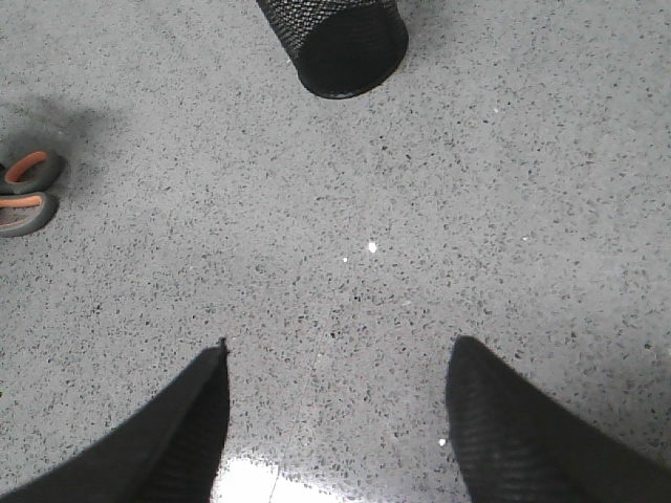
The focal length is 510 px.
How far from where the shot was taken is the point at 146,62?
44.3cm

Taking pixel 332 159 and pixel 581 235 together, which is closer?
pixel 581 235

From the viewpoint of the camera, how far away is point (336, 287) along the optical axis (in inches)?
11.71

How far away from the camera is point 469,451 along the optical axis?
0.10m

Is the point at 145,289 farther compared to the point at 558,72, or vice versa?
the point at 145,289

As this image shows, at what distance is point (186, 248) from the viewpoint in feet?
1.14

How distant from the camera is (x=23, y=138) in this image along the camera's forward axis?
0.46 meters

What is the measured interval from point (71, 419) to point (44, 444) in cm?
2.3

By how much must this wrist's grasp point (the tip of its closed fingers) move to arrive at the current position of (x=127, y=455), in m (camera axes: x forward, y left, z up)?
(-0.044, 0.031, 0.002)

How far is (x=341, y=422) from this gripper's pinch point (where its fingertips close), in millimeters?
161

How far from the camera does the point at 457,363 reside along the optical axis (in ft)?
0.35

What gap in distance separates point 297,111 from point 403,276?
150 millimetres

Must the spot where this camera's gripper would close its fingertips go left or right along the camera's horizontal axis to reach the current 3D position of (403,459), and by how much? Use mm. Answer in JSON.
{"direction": "right", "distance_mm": 30}

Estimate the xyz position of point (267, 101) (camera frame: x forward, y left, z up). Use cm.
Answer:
(37.6, 5.2, 10.2)

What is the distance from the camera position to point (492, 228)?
0.921 feet

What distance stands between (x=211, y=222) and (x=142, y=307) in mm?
71

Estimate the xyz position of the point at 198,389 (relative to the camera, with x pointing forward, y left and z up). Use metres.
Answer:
(0.092, 0.025, -0.027)

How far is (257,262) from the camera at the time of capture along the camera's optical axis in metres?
0.32

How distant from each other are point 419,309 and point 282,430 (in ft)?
0.32

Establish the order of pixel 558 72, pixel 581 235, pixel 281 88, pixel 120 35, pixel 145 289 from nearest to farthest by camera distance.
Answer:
pixel 581 235 → pixel 558 72 → pixel 145 289 → pixel 281 88 → pixel 120 35

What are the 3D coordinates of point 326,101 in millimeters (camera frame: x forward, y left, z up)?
(357, 9, 97)

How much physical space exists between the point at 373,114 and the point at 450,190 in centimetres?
7.9

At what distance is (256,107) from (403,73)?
0.360 feet

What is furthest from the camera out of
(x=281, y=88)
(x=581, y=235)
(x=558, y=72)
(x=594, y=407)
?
(x=281, y=88)

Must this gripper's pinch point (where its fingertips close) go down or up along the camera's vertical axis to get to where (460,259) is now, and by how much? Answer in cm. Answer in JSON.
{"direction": "up", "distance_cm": 2.2}

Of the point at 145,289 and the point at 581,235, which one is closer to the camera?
the point at 581,235

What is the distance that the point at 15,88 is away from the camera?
1.622 ft
